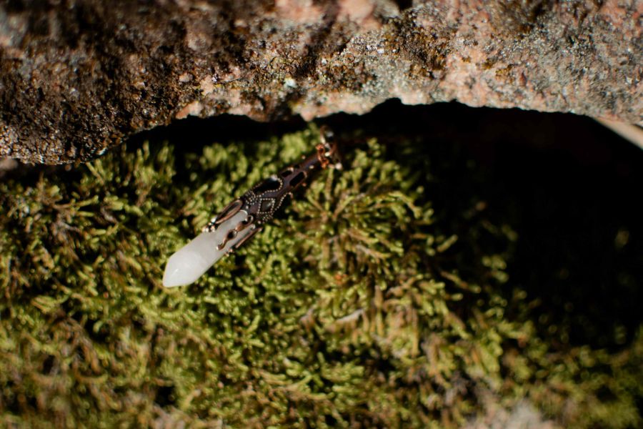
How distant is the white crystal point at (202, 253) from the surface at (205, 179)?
27 mm

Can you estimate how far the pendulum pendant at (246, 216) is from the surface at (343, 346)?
47 mm

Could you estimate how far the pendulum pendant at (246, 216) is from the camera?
176 mm

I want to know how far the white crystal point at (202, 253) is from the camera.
172 mm

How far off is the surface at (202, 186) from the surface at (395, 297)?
56 mm

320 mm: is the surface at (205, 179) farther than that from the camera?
no

